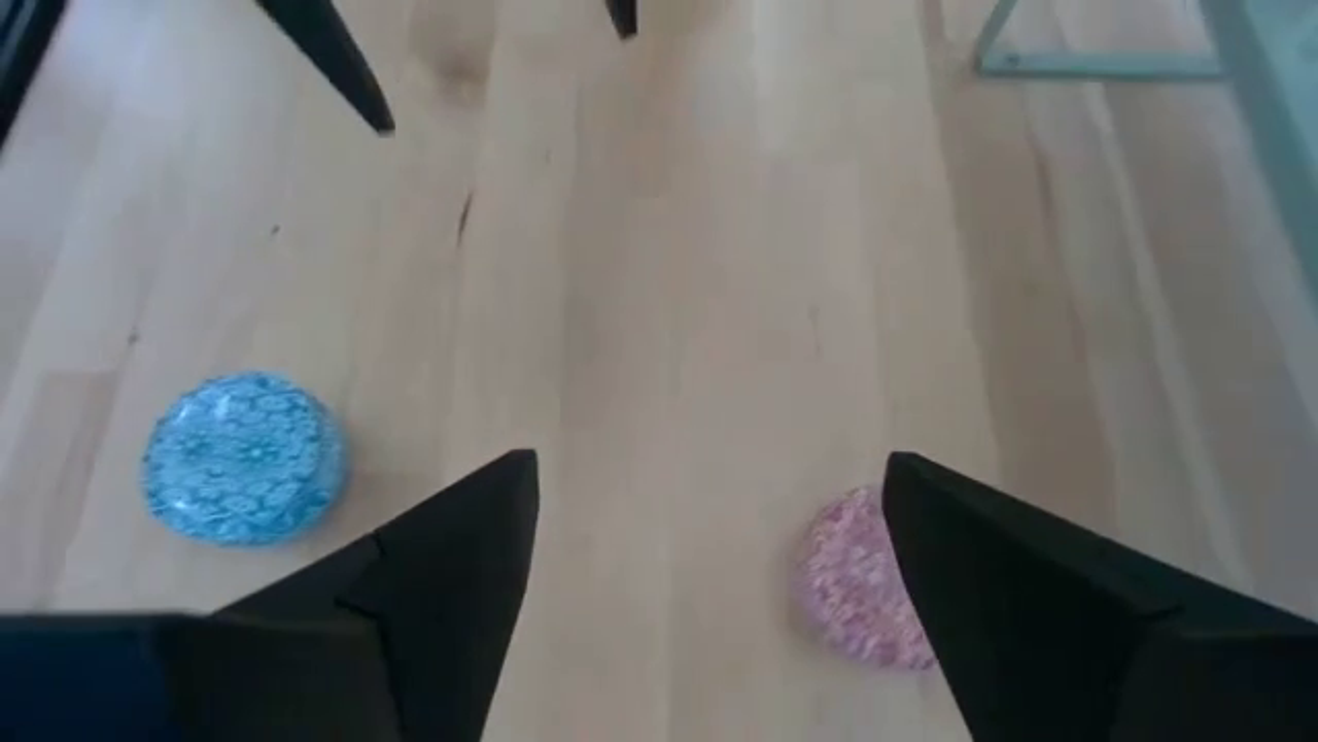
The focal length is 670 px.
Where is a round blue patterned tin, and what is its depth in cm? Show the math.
Pixel: (244, 462)
Edges: (244, 374), (244, 545)
Size in pixels = 545 - 374 = 171 px
Actual size: about 6.1 cm
Distance = focal length * actual size / size in pixels = 670 * 6.1 / 171 = 23.9 cm
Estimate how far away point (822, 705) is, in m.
0.245
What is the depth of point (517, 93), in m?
0.343
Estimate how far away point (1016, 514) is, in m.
0.080
